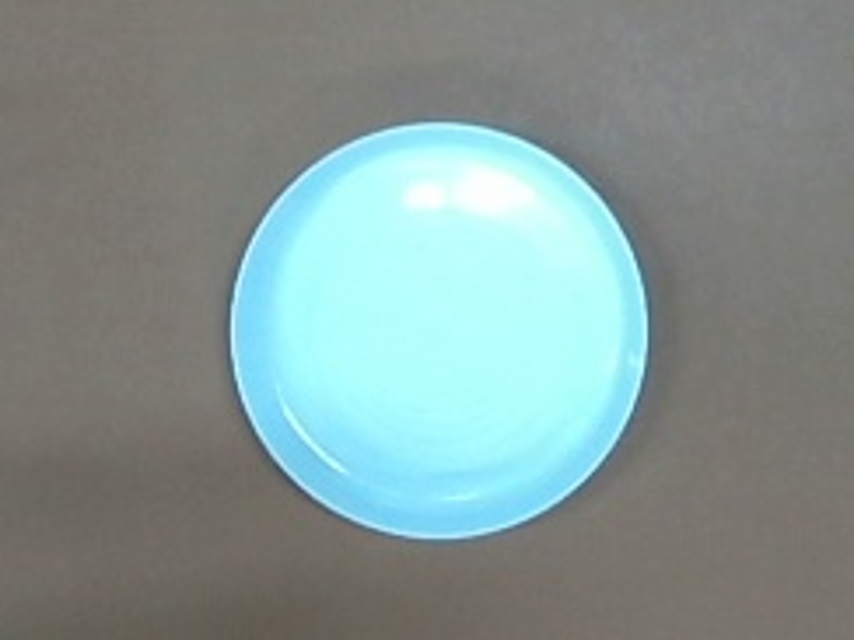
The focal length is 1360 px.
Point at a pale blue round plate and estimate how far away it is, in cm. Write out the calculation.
Pixel: (439, 333)
Opposite edges: (229, 332), (649, 332)
Span in pixels = 649 - 229 = 420 px
True span: about 18.5 cm
Distance from the camera = focal length * true span / span in pixels = 1360 * 18.5 / 420 = 59.9 cm
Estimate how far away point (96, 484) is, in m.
0.627
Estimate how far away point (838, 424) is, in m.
0.609
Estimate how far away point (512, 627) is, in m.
0.625
